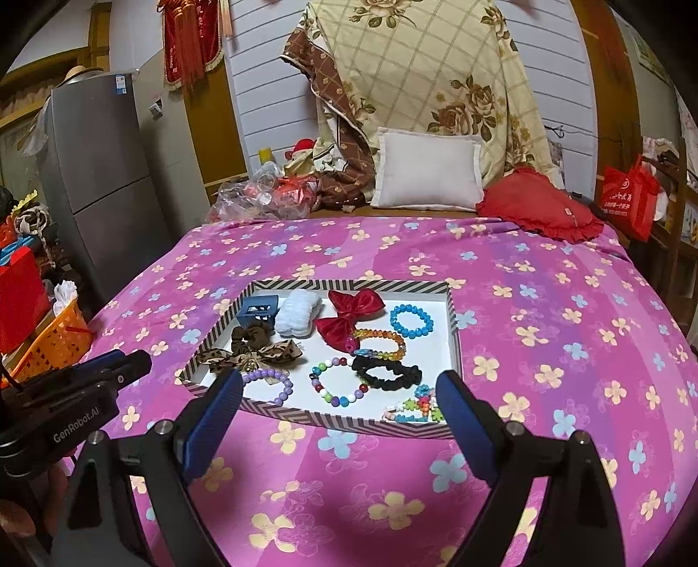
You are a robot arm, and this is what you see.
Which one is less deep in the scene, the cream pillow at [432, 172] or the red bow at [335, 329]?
red bow
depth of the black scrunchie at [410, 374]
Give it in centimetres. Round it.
28
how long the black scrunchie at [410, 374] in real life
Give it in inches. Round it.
3
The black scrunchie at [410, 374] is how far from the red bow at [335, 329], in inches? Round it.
5
